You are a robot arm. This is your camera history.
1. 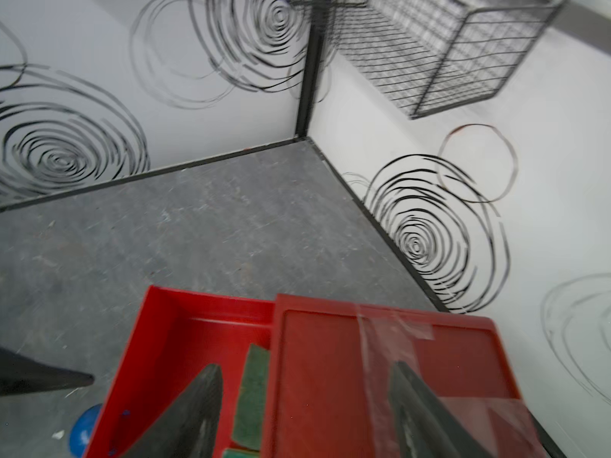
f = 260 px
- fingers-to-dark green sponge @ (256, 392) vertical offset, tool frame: Down by 12.3 centimetres.
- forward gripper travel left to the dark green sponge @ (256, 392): 7.2 centimetres.
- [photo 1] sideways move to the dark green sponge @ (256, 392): Left by 4.4 centimetres.
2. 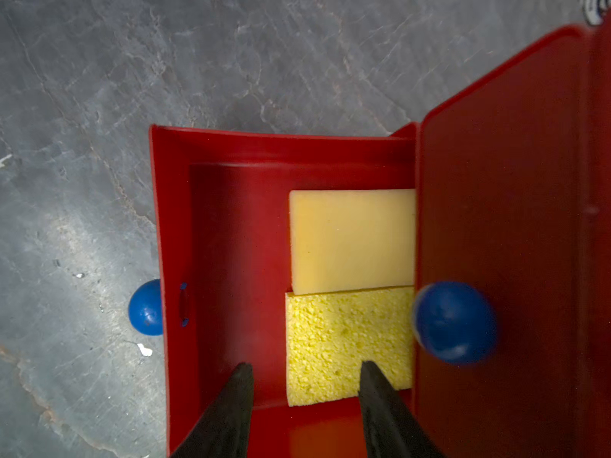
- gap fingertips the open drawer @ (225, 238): 12.5 centimetres.
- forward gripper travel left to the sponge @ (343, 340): 7.7 centimetres.
